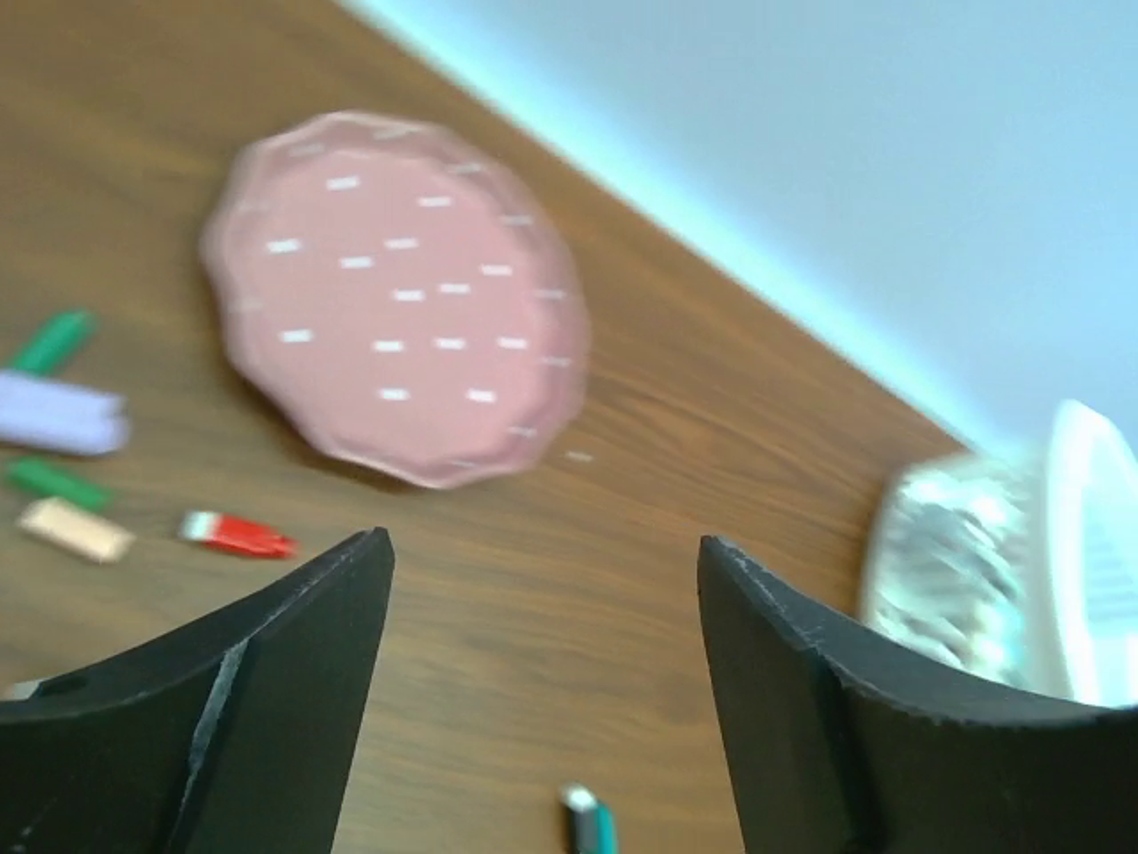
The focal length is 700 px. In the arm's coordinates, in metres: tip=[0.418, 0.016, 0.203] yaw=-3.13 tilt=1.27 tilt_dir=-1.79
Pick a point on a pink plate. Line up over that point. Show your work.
Pink plate: at (397, 283)
Going straight down, the gripper lands at: (280, 614)
Error right in the image ≈ 0.031 m
Error up in the image ≈ 0.167 m
Image right, in the arm's axes = (cos(yaw), sin(yaw)) = (cos(-3.13), sin(-3.13)) = (-1.000, -0.012)
Image up, in the arm's axes = (-sin(yaw), cos(yaw)) = (0.012, -1.000)
Move = error right · image right + error up · image up = 0.031 · (-1.000, -0.012) + 0.167 · (0.012, -1.000) = (-0.029, -0.167) m
Target = tip + move = (0.418, 0.016) + (-0.029, -0.167) = (0.389, -0.151) m
Length of the move = √((-0.029)² + (-0.167)²) = 0.169 m
Already lined up (within 0.02 m)? 0.169 ≥ 0.02, so no
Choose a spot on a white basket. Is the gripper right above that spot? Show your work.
White basket: at (1037, 614)
Going straight down, the gripper lands at: (280, 614)
Error right in the image ≈ 0.420 m
Error up in the image ≈ 0.014 m
Image right, in the arm's axes = (cos(yaw), sin(yaw)) = (cos(-3.13), sin(-3.13)) = (-1.000, -0.012)
Image up, in the arm's axes = (-sin(yaw), cos(yaw)) = (0.012, -1.000)
Move = error right · image right + error up · image up = 0.420 · (-1.000, -0.012) + 0.014 · (0.012, -1.000) = (-0.420, -0.019) m
Target = tip + move = (0.418, 0.016) + (-0.420, -0.019) = (-0.002, -0.003) m
Length of the move = √((-0.420)² + (-0.019)²) = 0.420 m
Lined up (within 0.02 m)? 0.420 ≥ 0.02, so no
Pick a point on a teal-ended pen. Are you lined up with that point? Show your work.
Teal-ended pen: at (591, 826)
Going straight down, the gripper lands at: (280, 614)
Error right in the image ≈ 0.162 m
Error up in the image ≈ -0.095 m
Image right, in the arm's axes = (cos(yaw), sin(yaw)) = (cos(-3.13), sin(-3.13)) = (-1.000, -0.012)
Image up, in the arm's axes = (-sin(yaw), cos(yaw)) = (0.012, -1.000)
Move = error right · image right + error up · image up = 0.162 · (-1.000, -0.012) + (-0.095) · (0.012, -1.000) = (-0.163, 0.093) m
Target = tip + move = (0.418, 0.016) + (-0.163, 0.093) = (0.255, 0.109) m
Length of the move = √((-0.163)² + 0.093²) = 0.188 m
Lined up (within 0.02 m)? 0.188 ≥ 0.02, so no
